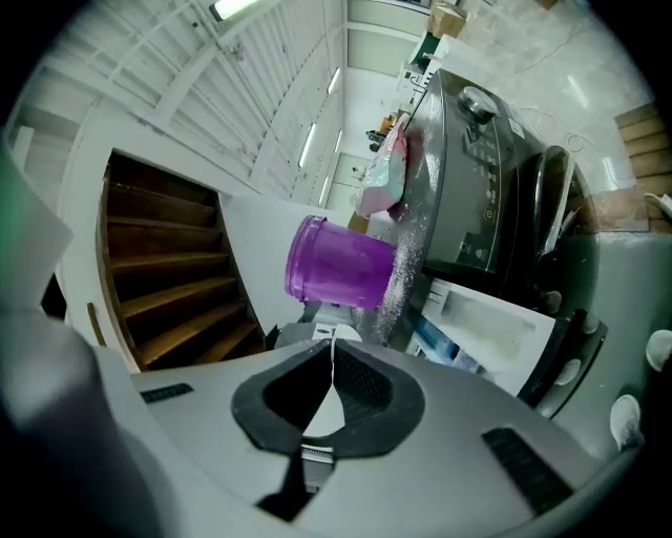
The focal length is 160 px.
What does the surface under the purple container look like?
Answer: Dark, speckled with white powder
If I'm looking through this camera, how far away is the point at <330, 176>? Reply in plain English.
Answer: The distance from the camera to the point at <330, 176> comes out to 474.6 centimeters.
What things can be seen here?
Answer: A purple bucket, a dark washing machine with an open drawer, a pink and teal bag, spilled white powder, wooden steps or shelves, ceiling lights and a gripper.
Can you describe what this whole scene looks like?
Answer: The view is turned on its side and shows a laundry machine with its detergent drawer pulled open and white powder spilled over its top. A purple bucket and a pink and teal bag stand on top of the machine, near dark wooden steps or shelves set in a white wall. The gripper's jaws fill the bottom of the picture, and long ceiling lights run across the white ceiling.
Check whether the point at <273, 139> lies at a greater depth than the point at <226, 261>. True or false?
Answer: True.
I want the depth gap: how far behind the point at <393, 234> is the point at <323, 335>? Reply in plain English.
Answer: The point at <323, 335> sits deeper in the scene than the point at <393, 234>, by 28.4 centimeters.
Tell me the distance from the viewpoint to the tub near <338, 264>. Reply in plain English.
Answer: Relative to the camera, the tub near <338, 264> sits at a depth of 24.9 centimeters.
